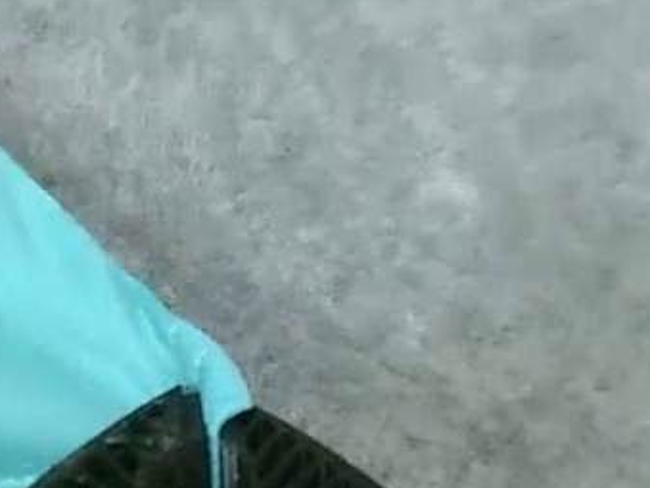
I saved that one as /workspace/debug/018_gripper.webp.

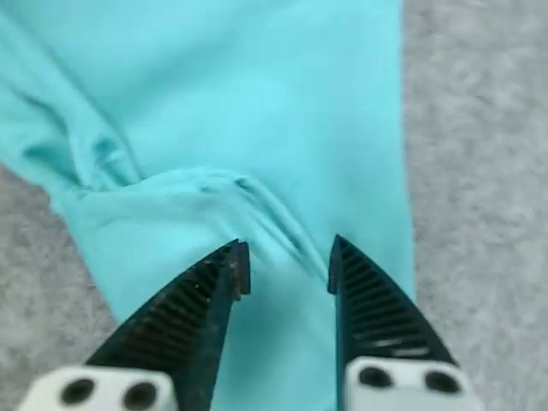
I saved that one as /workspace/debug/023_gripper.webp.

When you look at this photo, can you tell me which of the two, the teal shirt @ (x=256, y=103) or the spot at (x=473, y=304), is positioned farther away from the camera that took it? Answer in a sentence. Comparing the teal shirt @ (x=256, y=103) with the spot at (x=473, y=304), the object at greater depth is the spot at (x=473, y=304).
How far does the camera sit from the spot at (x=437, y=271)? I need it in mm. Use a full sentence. The camera's distance to the spot at (x=437, y=271) comes out to 170 millimeters.
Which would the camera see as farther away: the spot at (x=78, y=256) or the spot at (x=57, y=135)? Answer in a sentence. Comparing the spot at (x=78, y=256) with the spot at (x=57, y=135), the object at greater depth is the spot at (x=78, y=256).
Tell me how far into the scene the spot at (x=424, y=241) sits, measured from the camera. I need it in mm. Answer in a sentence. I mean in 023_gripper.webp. Seen from the camera, the spot at (x=424, y=241) lies at a depth of 162 millimeters.
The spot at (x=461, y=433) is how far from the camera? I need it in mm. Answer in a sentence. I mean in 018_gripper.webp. Looking through the camera, the spot at (x=461, y=433) is about 191 millimeters away.
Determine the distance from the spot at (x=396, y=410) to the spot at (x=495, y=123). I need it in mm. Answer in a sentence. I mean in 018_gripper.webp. From the spot at (x=396, y=410) to the spot at (x=495, y=123) it is 68 millimeters.
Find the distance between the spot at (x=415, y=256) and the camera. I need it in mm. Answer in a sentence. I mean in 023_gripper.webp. The camera is separated from the spot at (x=415, y=256) by 165 millimeters.
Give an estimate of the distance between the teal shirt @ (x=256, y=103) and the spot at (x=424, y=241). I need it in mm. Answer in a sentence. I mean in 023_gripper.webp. The Euclidean distance from the teal shirt @ (x=256, y=103) to the spot at (x=424, y=241) measures 90 millimeters.
